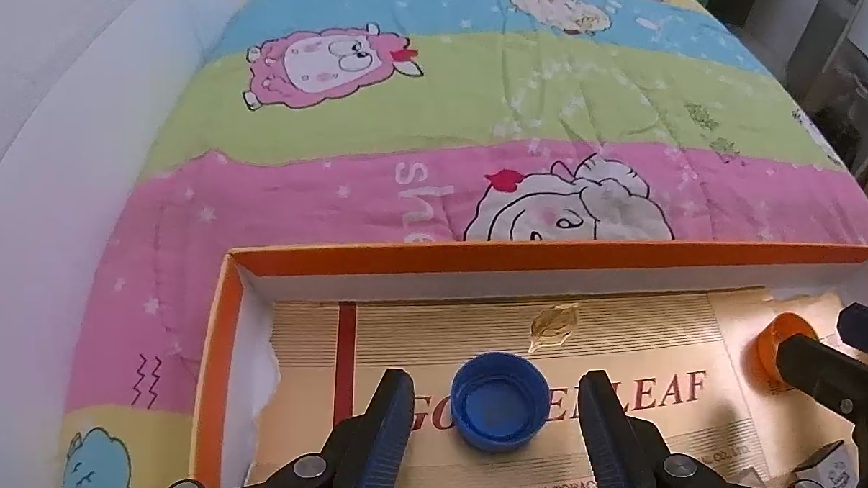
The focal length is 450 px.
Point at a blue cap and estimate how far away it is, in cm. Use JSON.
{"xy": [499, 412], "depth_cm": 13.5}
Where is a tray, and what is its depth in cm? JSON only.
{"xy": [551, 257], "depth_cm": 15.0}
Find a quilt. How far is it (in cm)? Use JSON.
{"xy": [436, 111], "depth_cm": 23.1}
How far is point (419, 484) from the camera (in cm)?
12.3
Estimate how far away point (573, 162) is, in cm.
21.9
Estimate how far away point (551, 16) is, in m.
0.326
